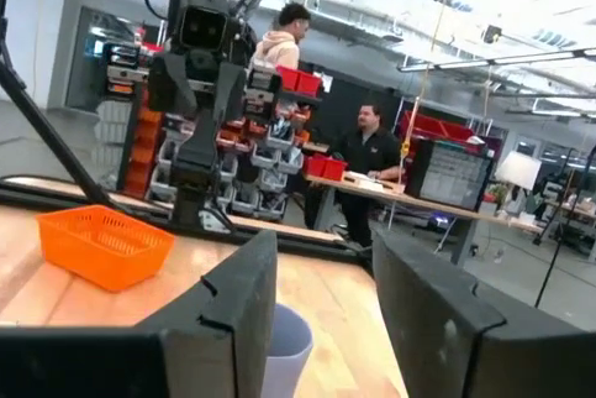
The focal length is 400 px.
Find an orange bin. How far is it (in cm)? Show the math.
Pixel: (98, 251)
Opposite edges: (37, 219), (158, 270)
Size in the image = √((158 − 37)² + (270 − 219)²) = 131 px
Real size ≈ 16.2 cm
Depth = focal length × real size / size in the image = 400 × 16.2 / 131 = 49.5 cm
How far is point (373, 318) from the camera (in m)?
0.600
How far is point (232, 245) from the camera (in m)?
0.748
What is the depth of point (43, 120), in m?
0.646
